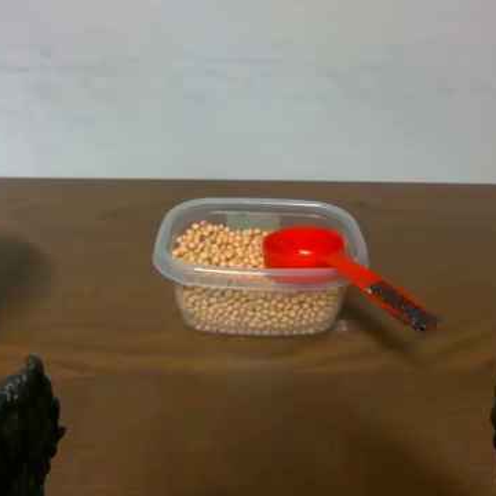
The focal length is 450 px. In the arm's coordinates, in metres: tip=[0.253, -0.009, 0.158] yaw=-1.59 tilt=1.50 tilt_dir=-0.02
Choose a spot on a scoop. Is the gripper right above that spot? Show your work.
Scoop: pixel (296, 247)
Spot straight below the gripper: below the picture
Gap right in the picture: about 0.026 m
Gap up in the picture: about 0.255 m
Picture right, in the arm's axes = (cos(yaw), sin(yaw)) = (cos(-1.59), sin(-1.59)) = (-0.019, -1.000)
Picture up, in the arm's axes = (-sin(yaw), cos(yaw)) = (1.000, -0.019)
Move = gap right * picture right + gap up * picture up = 0.026 * (-0.019, -1.000) + 0.255 * (1.000, -0.019) = (0.255, -0.031) m
New position = tip + move = (0.253, -0.009) + (0.255, -0.031) = (0.508, -0.040) m
Distance to move = sqrt(0.255^2 + (-0.031)^2) = 0.257 m
Lined up (within 0.02 m)? 0.257 >= 0.02, so no
